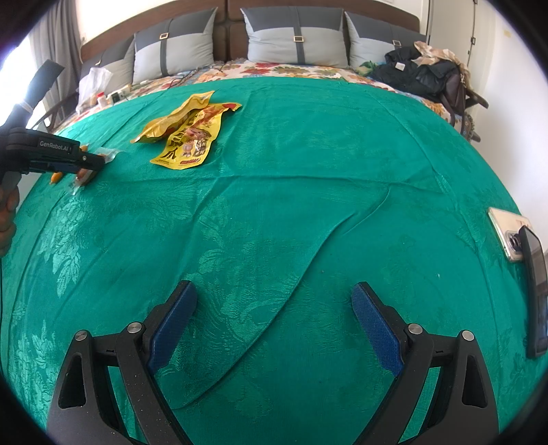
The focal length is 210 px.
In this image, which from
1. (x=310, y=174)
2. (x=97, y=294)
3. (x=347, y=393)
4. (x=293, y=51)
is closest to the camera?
(x=347, y=393)

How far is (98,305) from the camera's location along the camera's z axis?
0.104m

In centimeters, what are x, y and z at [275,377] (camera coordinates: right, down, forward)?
(0.3, 7.8, 8.6)

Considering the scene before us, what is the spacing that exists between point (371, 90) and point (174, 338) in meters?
0.540

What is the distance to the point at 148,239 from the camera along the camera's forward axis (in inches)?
5.44

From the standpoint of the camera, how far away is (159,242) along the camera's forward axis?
0.137 metres

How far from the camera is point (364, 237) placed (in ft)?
0.442

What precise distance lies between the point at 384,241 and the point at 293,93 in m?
0.308

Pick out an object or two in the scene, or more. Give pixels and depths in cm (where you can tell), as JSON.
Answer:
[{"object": "packed sausage", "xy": [82, 176]}, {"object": "black bag", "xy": [418, 75], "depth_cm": 67.4}]

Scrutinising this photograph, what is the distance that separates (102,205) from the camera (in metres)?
0.164

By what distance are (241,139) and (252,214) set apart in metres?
0.108

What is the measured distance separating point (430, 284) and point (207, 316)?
5.78 inches

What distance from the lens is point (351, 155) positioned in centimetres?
19.3

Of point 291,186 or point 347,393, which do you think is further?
point 291,186

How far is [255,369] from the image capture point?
89 mm

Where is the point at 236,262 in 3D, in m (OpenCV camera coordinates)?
(-0.020, 0.023, 0.127)

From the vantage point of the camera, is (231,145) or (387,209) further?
(231,145)

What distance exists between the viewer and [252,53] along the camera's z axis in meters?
0.877
